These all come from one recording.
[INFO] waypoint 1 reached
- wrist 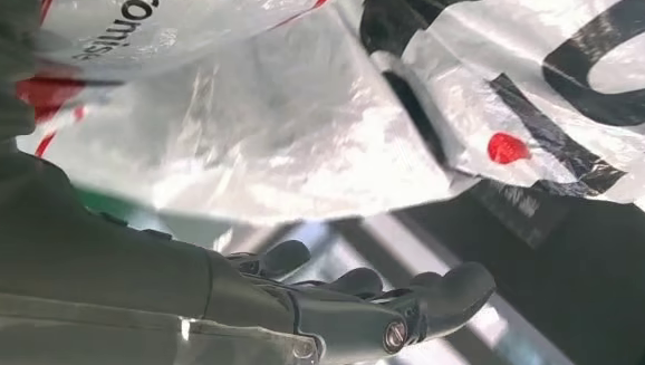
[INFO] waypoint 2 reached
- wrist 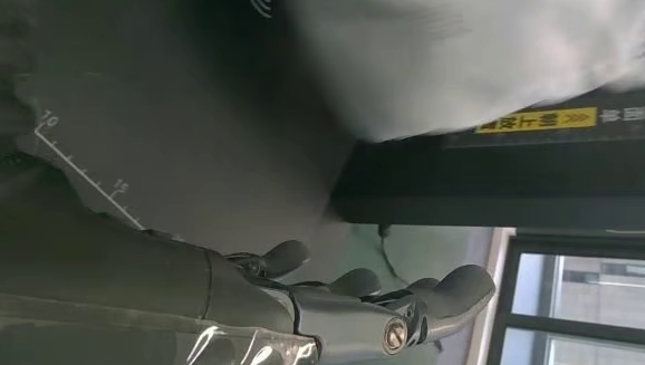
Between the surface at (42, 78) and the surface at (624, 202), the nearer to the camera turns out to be the surface at (42, 78).
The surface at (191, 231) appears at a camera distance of 30.5 centimeters.
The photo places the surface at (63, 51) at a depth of 24.3 centimeters.
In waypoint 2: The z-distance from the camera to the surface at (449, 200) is 34.9 centimeters.
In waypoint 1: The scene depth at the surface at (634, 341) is 34.0 centimeters.
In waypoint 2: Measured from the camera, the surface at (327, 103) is 41.5 centimeters away.
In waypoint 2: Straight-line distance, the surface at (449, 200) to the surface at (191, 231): 18.0 centimeters.
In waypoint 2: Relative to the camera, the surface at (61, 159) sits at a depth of 24.4 centimeters.
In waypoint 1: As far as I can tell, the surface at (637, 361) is 33.6 centimeters from the camera.
